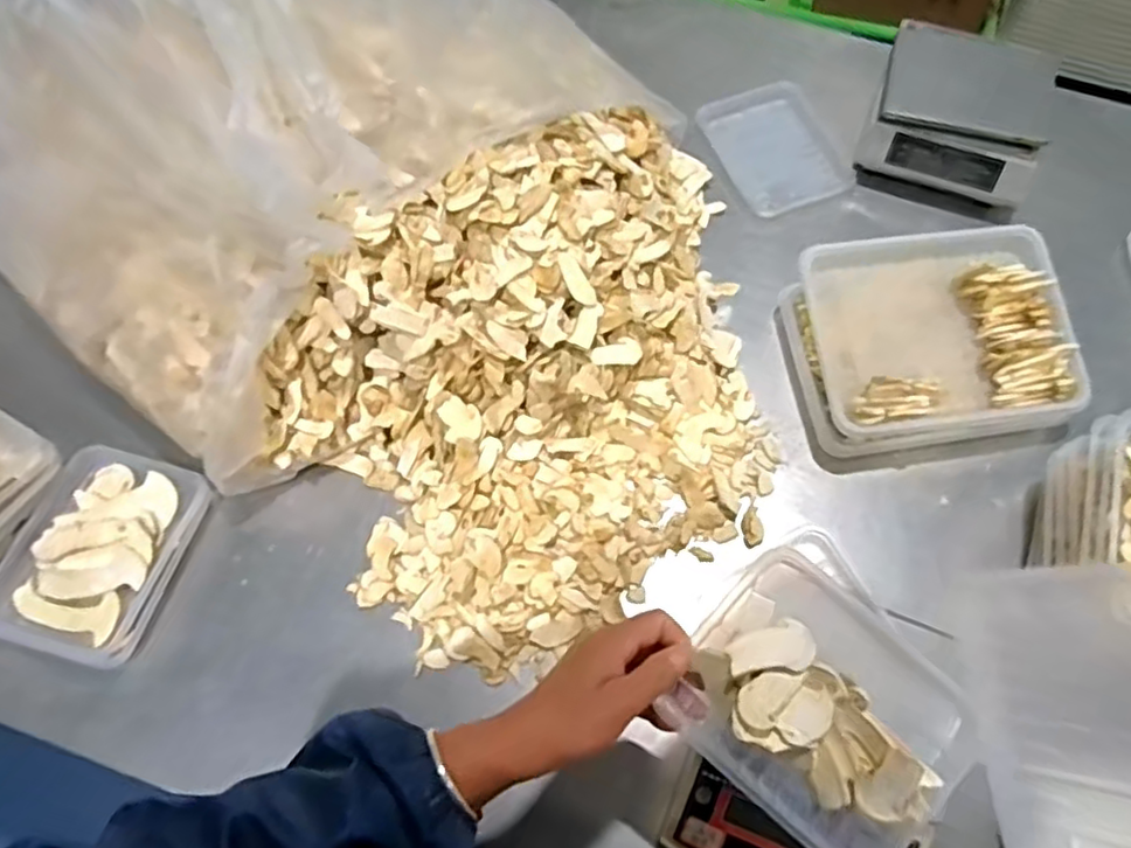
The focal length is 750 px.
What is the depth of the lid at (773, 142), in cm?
91.7
